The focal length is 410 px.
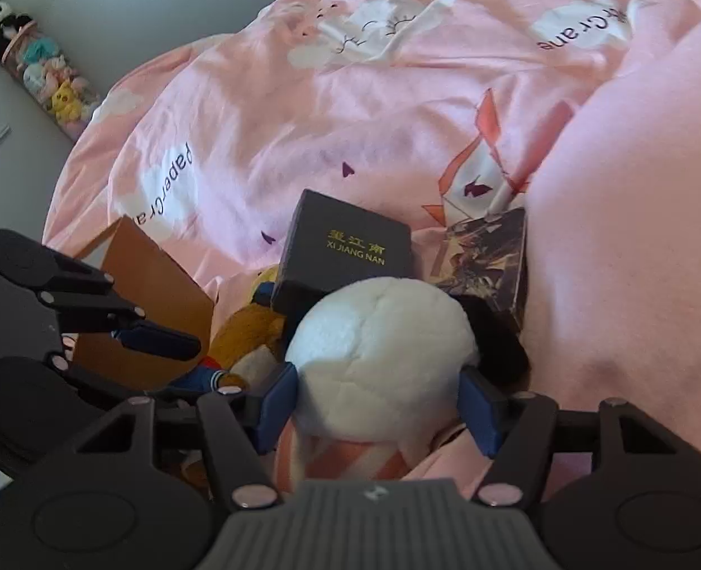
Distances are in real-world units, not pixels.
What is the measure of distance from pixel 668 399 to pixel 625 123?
0.369 ft

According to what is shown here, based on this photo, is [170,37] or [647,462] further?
[170,37]

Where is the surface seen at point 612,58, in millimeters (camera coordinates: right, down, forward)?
(218, -191, 263)

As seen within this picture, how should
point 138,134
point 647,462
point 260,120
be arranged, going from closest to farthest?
point 647,462 < point 260,120 < point 138,134

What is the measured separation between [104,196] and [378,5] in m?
0.507

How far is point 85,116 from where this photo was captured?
1669 mm

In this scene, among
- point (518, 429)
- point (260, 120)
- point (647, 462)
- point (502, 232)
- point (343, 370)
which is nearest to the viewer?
point (647, 462)

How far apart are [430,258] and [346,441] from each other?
15.7 cm

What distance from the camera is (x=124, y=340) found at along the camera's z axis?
19.4cm

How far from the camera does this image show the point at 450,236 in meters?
0.258

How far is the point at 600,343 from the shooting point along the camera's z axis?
0.114 meters

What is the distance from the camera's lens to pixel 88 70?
1.627 m

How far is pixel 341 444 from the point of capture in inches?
5.01

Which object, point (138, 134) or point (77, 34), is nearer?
point (138, 134)

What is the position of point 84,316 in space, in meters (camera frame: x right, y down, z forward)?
(-0.128, 0.015, 0.171)

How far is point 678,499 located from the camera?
44 millimetres

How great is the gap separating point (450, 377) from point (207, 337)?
0.247 m

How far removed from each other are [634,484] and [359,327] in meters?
0.097

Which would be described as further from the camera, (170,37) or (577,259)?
(170,37)

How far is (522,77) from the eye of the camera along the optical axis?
0.264 m

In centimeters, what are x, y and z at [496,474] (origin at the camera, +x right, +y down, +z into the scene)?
(2.4, 3.2, 6.2)

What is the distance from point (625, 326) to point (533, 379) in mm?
43

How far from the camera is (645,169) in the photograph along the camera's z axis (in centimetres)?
11.7
